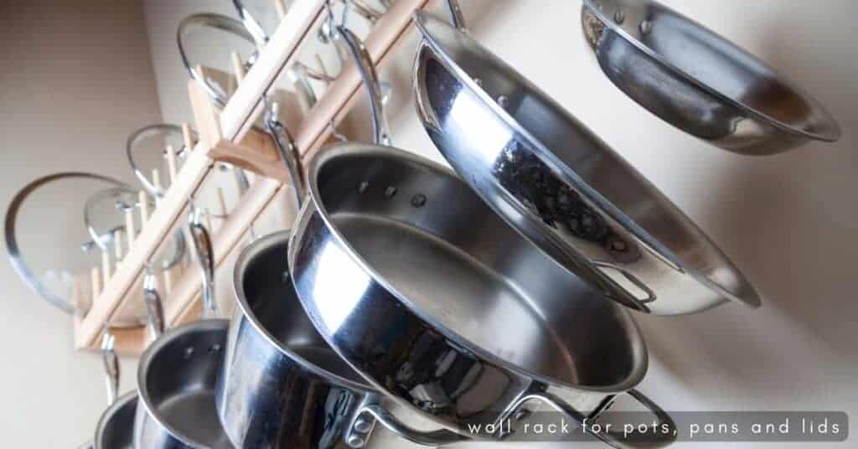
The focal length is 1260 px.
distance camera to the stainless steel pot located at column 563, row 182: 92.5cm
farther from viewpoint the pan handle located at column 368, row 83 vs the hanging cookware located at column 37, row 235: the hanging cookware
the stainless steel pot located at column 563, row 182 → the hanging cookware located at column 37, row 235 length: 107.7cm
